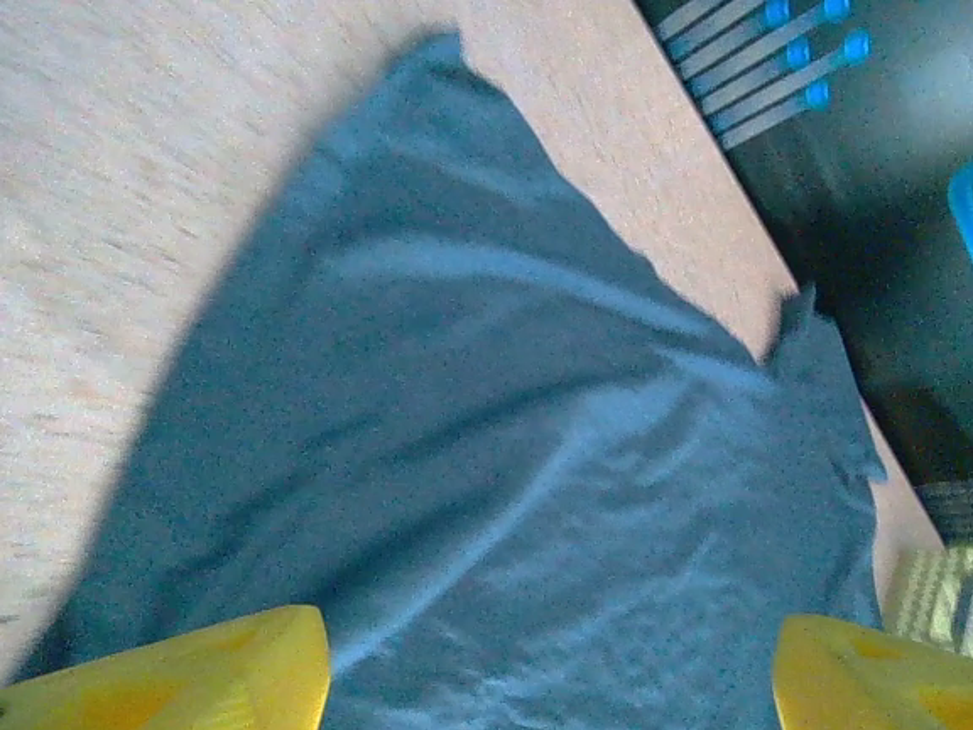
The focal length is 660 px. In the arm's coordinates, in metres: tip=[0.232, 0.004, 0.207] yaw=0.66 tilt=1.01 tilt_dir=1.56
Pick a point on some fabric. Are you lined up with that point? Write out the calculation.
Fabric: pixel (445, 423)
Spot straight below the gripper: (160, 598)
Offset right in the picture ≈ 0.118 m
Offset up in the picture ≈ 0.083 m
Picture right, in the arm's axes = (cos(yaw), sin(yaw)) = (cos(0.66), sin(0.66)) = (0.790, 0.613)
Picture up, in the arm's axes = (-sin(yaw), cos(yaw)) = (-0.613, 0.790)
Move = offset right * picture right + offset up * picture up = 0.118 * (0.790, 0.613) + 0.083 * (-0.613, 0.790) = (0.042, 0.138) m
Target = tip + move = (0.232, 0.004) + (0.042, 0.138) = (0.274, 0.142) m
Distance to move = sqrt(0.042^2 + 0.138^2) = 0.144 m
Lined up (within 0.02 m)? 0.144 >= 0.02, so no
